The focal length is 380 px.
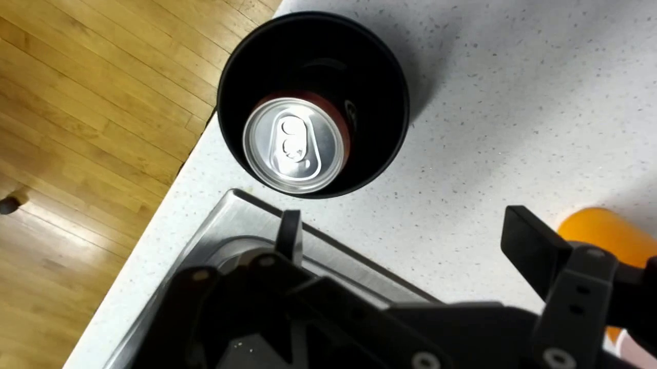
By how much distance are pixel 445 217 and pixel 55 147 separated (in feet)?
4.43

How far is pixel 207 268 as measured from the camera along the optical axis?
11.1 centimetres

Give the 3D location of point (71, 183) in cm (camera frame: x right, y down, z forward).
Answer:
(-89.1, -0.6, 129.1)

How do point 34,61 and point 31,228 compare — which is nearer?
point 34,61

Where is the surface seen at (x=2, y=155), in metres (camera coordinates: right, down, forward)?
(-1.085, -0.098, 1.244)

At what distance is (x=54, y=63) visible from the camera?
1.10m

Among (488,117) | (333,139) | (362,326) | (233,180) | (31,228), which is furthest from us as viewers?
(31,228)

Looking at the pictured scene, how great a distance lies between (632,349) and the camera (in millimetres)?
304

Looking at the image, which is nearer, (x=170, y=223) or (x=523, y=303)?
(x=170, y=223)

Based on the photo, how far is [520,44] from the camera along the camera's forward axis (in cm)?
26.6

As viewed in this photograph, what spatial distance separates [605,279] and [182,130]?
1232 millimetres

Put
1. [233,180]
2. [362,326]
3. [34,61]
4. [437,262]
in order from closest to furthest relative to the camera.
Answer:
1. [362,326]
2. [233,180]
3. [437,262]
4. [34,61]

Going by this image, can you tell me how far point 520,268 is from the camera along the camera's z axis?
0.15 meters

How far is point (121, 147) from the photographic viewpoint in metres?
1.23

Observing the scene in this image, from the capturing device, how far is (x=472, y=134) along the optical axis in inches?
11.81

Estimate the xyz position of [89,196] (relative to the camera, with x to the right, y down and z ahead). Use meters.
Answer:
(-0.844, 0.040, 1.315)

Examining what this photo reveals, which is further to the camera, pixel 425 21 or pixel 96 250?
pixel 96 250

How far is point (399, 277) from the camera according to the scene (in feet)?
1.23

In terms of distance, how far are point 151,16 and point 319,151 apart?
107.1 cm

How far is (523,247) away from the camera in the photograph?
14.5cm

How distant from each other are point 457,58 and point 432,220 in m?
0.14

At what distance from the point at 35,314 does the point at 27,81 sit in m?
1.03

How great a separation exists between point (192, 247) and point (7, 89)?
1.20 metres
